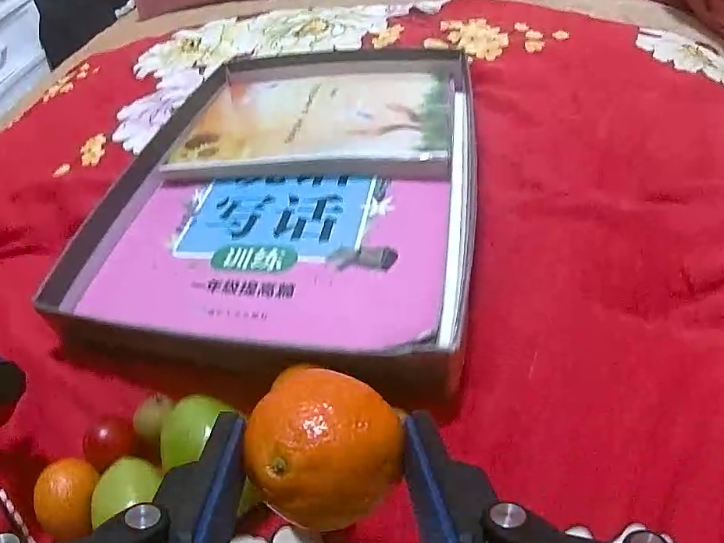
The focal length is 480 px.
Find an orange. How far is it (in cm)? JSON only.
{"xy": [322, 436], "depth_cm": 10.7}
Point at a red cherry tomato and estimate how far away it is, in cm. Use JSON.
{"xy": [113, 439], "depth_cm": 19.5}
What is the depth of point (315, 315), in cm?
23.2
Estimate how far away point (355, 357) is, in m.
0.180
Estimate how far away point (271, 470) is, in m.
0.106
